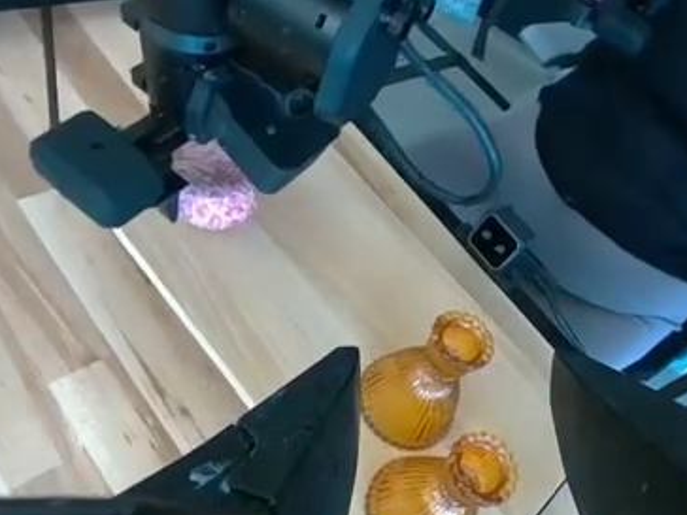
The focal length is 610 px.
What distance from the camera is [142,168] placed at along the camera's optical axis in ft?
1.133

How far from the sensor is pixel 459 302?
484 mm

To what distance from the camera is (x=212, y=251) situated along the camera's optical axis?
1.462 feet

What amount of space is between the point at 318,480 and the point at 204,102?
28.8 cm

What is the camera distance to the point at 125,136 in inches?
13.84

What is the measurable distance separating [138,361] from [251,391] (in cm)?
9.1

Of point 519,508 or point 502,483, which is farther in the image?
point 519,508

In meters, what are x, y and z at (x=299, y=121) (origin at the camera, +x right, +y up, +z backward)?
(-0.023, 0.073, -0.335)

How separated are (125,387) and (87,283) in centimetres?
8.6

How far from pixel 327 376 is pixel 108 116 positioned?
0.526m

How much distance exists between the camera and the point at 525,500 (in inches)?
15.65

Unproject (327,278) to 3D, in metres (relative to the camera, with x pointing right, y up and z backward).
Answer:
(-0.011, -0.016, -0.461)

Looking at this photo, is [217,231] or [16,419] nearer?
[16,419]

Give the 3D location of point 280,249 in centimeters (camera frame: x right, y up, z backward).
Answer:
(-4.6, 0.5, -46.4)

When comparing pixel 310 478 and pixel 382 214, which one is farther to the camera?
pixel 382 214

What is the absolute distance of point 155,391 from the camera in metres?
0.421

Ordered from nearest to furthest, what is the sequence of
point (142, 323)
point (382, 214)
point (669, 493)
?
1. point (669, 493)
2. point (142, 323)
3. point (382, 214)

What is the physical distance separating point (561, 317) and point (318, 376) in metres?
0.506

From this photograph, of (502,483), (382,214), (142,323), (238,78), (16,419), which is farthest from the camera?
(382,214)

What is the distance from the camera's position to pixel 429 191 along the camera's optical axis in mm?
613

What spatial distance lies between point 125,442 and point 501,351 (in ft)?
0.895

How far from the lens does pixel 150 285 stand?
0.468 m

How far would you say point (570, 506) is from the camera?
1.342 feet
